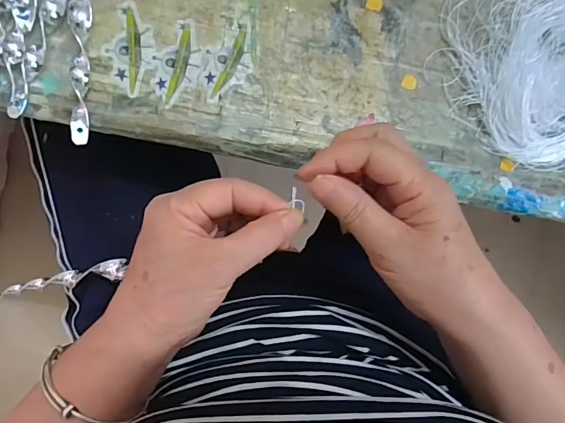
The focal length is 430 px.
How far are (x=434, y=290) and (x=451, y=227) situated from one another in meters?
0.035

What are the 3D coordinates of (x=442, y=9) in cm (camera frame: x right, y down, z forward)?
(11.9, -15.1, 33.0)

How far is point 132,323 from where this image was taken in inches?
8.57

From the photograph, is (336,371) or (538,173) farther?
(538,173)

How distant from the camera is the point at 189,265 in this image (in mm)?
219

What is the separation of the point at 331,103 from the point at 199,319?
18.6cm

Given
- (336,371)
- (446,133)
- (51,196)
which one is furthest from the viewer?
(51,196)

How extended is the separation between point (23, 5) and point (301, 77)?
186 mm

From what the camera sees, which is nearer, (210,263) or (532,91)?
(210,263)

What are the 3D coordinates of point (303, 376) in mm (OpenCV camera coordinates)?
(13, 101, 253)

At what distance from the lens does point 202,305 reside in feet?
0.730

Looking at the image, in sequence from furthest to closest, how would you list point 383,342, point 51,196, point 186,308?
point 51,196, point 383,342, point 186,308

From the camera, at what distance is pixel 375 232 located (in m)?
0.229

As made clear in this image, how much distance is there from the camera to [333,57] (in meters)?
0.320

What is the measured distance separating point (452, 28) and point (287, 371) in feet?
0.912

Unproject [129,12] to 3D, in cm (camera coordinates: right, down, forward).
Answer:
(-10.6, -13.7, 30.0)

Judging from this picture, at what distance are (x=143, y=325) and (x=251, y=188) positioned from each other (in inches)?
3.70

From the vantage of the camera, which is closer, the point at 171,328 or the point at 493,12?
the point at 171,328

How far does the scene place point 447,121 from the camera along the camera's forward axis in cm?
33.1

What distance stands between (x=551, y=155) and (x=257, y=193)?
0.786 ft

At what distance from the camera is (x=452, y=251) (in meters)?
0.222

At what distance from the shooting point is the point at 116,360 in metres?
0.219

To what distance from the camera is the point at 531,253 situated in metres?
1.028
